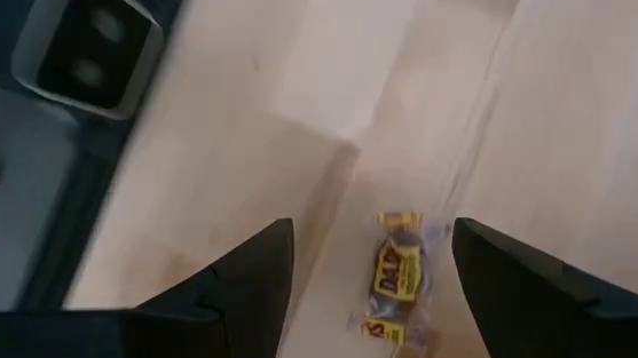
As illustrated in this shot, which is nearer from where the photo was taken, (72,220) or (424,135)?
(424,135)

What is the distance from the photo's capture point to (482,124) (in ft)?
0.470

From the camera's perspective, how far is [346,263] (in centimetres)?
14.9

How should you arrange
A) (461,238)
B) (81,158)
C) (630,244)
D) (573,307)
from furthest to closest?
(81,158) → (630,244) → (461,238) → (573,307)

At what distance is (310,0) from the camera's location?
0.158 metres

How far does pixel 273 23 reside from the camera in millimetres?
159

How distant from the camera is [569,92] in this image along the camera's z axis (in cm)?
13.9

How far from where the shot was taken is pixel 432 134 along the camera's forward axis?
0.146 m

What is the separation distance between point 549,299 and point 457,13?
124 mm

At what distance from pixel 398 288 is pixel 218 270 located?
0.091m

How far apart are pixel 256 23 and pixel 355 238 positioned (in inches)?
3.96

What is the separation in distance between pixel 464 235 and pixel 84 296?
0.158 metres

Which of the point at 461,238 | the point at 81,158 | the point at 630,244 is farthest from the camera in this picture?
the point at 81,158

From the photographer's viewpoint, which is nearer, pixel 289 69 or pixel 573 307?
pixel 573 307

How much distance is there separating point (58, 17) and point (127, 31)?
0.073 ft

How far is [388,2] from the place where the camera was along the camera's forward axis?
6.00 inches

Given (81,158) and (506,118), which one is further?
(81,158)

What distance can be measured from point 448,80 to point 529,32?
38 millimetres

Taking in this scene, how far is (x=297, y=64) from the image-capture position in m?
0.157

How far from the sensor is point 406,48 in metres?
0.150

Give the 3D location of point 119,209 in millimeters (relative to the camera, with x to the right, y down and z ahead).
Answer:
(-85, 13, 165)

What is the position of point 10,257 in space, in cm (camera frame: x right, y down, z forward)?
(-13.3, 3.4, 17.1)

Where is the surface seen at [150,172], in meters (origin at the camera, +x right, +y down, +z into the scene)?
(-0.072, -0.003, 0.164)
